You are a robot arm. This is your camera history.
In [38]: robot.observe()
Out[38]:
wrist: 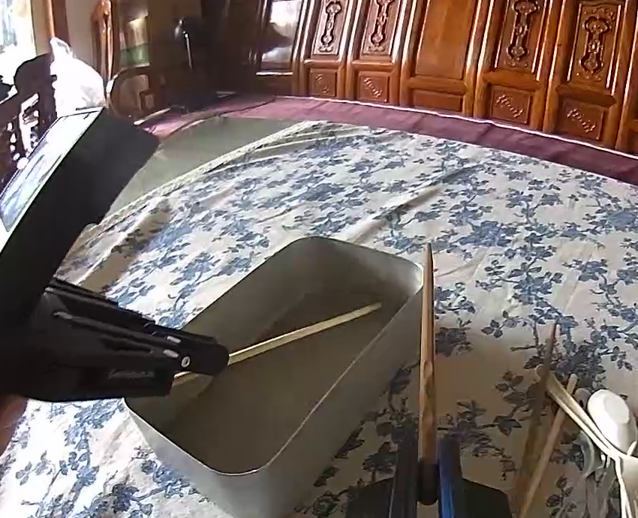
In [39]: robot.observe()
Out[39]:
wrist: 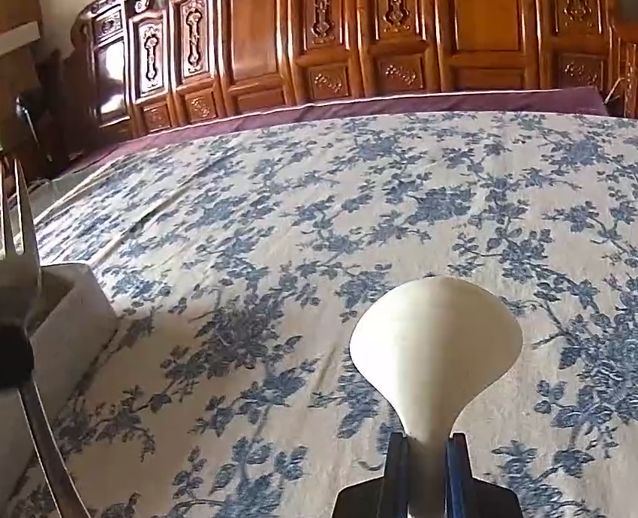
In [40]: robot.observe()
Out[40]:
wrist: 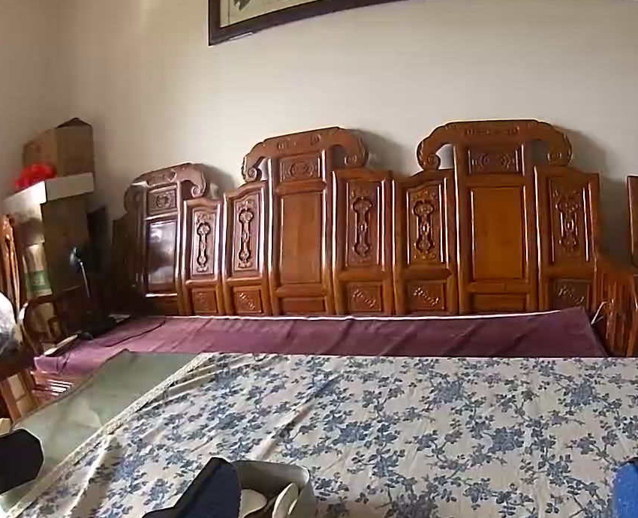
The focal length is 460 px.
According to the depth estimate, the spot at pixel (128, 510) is 54.5 cm from the camera.
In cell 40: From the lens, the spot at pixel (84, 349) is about 164.7 cm away.
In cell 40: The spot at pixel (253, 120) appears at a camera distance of 184.8 cm.
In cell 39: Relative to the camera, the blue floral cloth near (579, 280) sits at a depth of 26.0 cm.
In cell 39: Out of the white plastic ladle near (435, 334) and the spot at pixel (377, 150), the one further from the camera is the spot at pixel (377, 150).
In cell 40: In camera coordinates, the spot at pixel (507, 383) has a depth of 73.8 cm.
